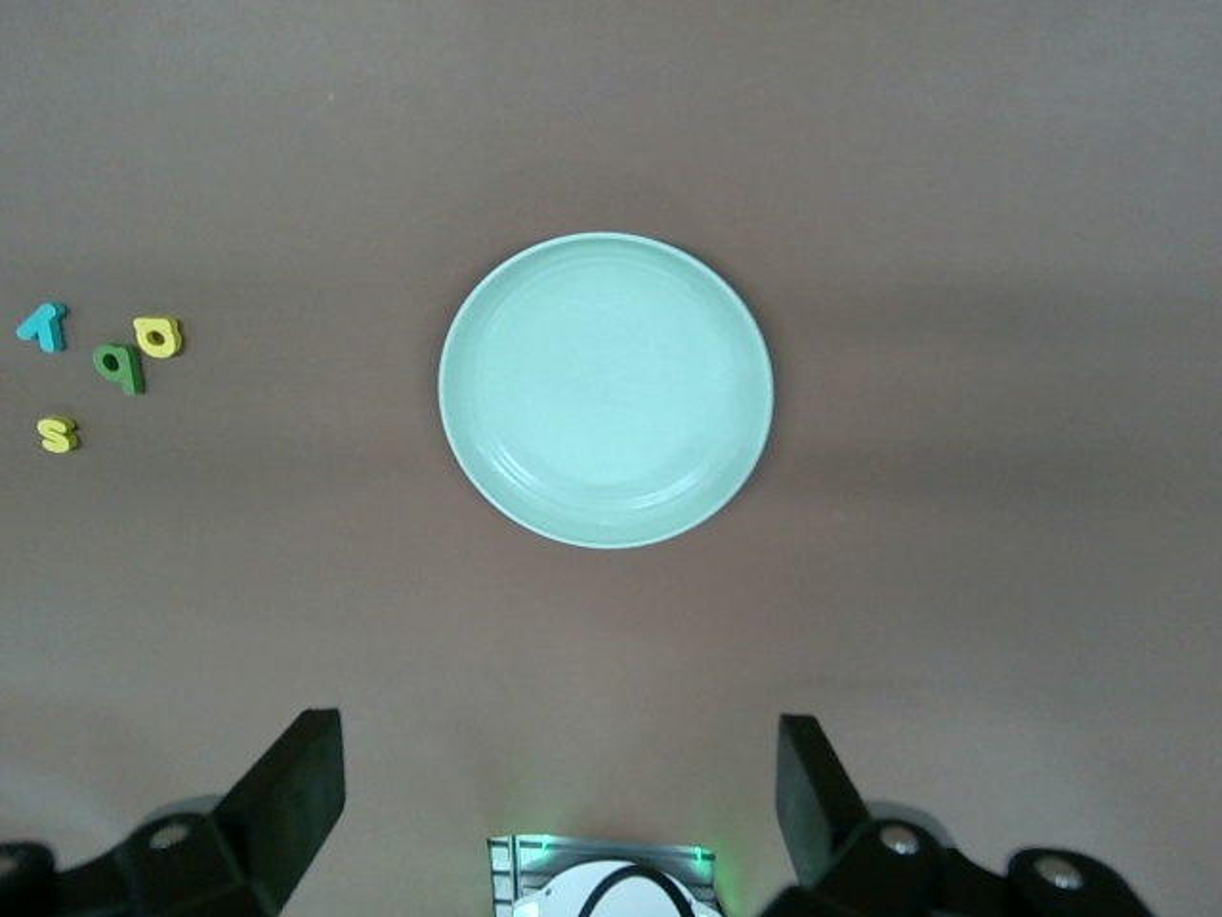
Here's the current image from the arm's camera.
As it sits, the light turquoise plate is 2 cm tall.
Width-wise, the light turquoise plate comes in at 20 cm.
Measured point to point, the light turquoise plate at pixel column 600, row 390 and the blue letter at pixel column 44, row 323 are 35 cm apart.
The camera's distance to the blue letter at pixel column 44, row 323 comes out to 46 cm.
